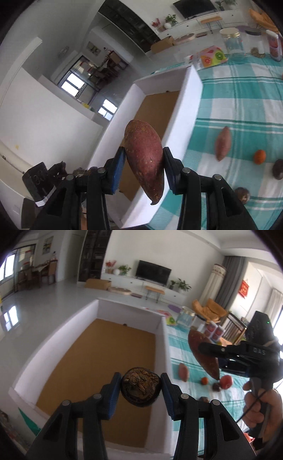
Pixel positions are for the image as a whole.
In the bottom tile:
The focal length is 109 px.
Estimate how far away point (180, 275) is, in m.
2.29
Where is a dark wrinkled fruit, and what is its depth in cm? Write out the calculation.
Pixel: (141, 389)
Endpoints: (121, 379), (159, 394)
Span in the image = √((159 - 121)² + (394 - 379)²) = 41 px
True span ≈ 4.0 cm
Depth = focal length × true span / span in the image = 109 × 4.0 / 41 = 10.6 cm
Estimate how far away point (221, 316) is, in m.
1.90
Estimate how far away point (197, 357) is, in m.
0.17
